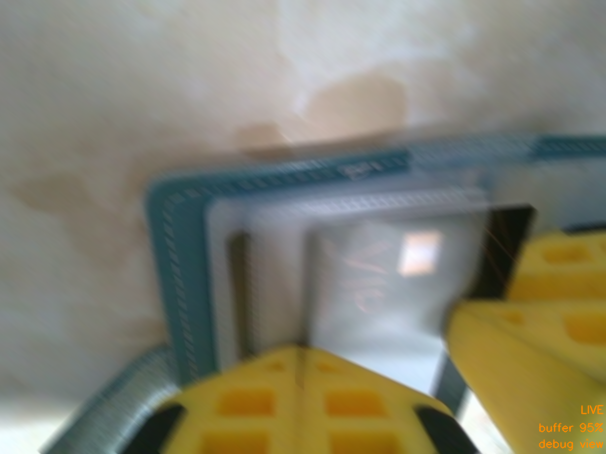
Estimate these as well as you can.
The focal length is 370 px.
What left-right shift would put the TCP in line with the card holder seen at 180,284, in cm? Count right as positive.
-2.4
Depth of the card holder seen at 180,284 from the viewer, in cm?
7.5
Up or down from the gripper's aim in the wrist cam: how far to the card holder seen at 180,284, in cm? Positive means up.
2.9
